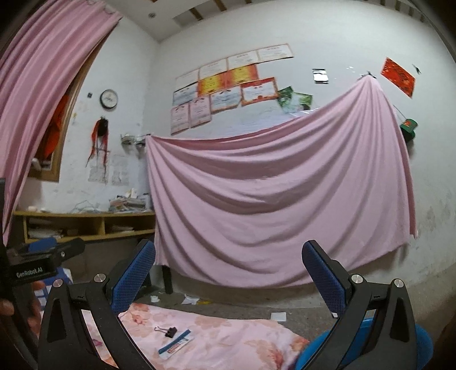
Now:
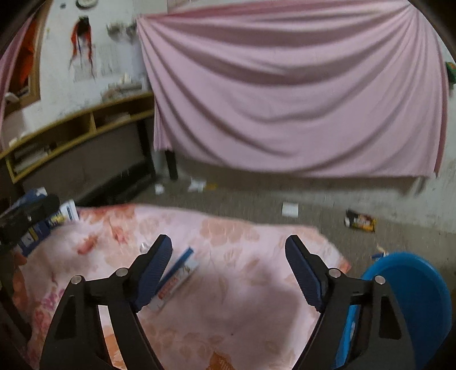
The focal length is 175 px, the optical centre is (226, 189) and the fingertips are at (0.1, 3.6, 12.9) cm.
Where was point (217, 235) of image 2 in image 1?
[205, 324]
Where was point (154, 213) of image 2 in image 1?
[162, 311]
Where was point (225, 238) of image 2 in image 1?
[210, 325]
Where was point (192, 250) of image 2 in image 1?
[190, 331]
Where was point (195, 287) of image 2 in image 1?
[191, 348]
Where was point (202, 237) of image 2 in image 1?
[196, 324]
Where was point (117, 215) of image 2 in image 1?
[135, 308]
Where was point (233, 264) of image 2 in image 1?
[215, 337]
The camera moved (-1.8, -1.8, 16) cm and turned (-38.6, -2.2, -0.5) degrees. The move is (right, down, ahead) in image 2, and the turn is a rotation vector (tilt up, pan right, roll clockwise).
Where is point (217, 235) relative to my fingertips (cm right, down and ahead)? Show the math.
Match in image 1: (205, 324)
Lens distortion: too large to triangulate
Estimated depth ~ 20.9 cm
Right of the camera = (x - centre x) * depth / focal length = (217 - 226) * 20.9 / 175 = -1.1 cm
Down from the camera = (y - centre y) * depth / focal length = (235 - 189) * 20.9 / 175 = 5.5 cm
Offset = (right, down, depth) - fingertips = (-1.1, 5.5, 20.9) - (0.1, 3.6, 12.9) = (-1.2, 1.9, 8.0) cm
Is that point where the fingertips would close? no
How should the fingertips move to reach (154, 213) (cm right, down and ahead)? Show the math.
Match in image 1: (162, 311)
Lens distortion: too large to triangulate
Estimated depth ~ 25.6 cm
Right of the camera ~ -11.3 cm
Down from the camera ~ 3.7 cm
Offset = (right, down, depth) - fingertips = (-11.3, 3.7, 25.6) - (0.1, 3.6, 12.9) = (-11.4, 0.1, 12.7) cm
Is that point where the fingertips would close? no
